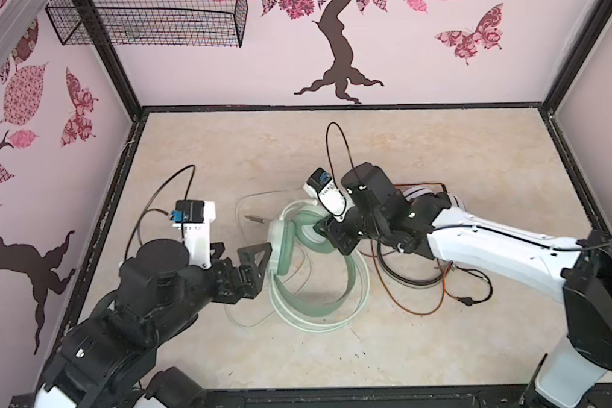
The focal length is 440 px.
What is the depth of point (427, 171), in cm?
110.0
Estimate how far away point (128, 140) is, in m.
1.22
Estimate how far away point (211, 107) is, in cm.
126.8
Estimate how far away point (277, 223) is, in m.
0.80
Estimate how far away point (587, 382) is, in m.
0.56
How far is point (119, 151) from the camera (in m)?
1.19
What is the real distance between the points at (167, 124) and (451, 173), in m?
0.77
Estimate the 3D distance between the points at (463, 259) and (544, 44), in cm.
81.5
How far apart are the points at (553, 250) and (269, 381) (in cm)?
56.3
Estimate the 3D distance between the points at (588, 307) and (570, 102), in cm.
91.9
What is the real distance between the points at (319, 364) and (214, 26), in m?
0.68
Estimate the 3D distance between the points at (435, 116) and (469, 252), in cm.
69.8
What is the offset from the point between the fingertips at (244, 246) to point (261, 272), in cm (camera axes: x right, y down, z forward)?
3.6, 2.3, -6.2
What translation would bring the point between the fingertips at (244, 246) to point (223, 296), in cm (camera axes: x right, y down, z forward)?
-1.0, 4.7, -9.5
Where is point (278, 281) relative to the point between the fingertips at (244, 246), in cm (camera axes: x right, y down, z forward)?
4.5, 8.1, 8.4
